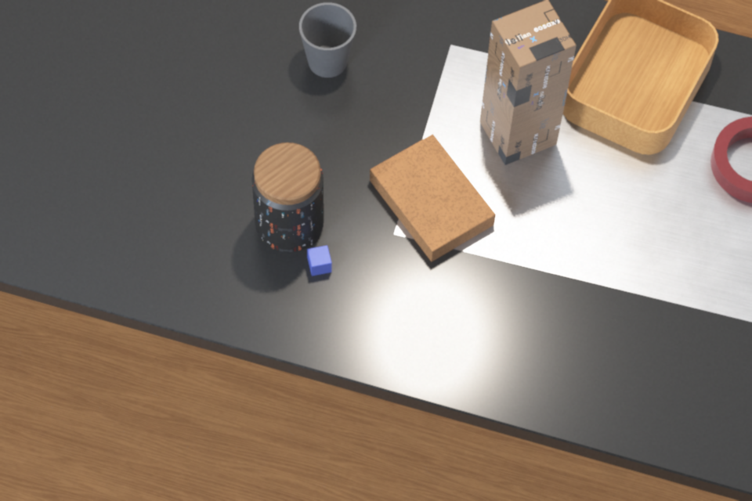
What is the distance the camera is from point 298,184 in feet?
7.31

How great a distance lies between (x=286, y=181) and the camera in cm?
222.9

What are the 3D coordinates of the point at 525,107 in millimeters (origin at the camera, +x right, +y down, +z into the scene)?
(172, -164, 2286)

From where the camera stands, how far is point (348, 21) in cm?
240.6

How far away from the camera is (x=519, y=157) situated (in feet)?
7.84

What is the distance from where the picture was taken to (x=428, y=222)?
232.1cm

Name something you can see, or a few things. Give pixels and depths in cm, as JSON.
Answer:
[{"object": "jar", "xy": [288, 197], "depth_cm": 221.9}, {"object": "cup", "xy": [327, 37], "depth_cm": 245.1}]

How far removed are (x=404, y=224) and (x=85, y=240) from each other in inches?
14.76

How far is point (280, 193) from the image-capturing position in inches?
87.46

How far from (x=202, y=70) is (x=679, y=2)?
1.27 meters

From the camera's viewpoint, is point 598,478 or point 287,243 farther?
point 598,478

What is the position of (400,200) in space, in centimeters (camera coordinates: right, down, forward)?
(2.9, -5.9, 233.5)

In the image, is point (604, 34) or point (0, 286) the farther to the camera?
point (604, 34)

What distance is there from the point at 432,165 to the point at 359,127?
114 millimetres

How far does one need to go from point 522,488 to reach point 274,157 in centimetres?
98.1

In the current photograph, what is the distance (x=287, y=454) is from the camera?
3.05 metres

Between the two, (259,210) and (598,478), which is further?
(598,478)

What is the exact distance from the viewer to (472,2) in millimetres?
2500
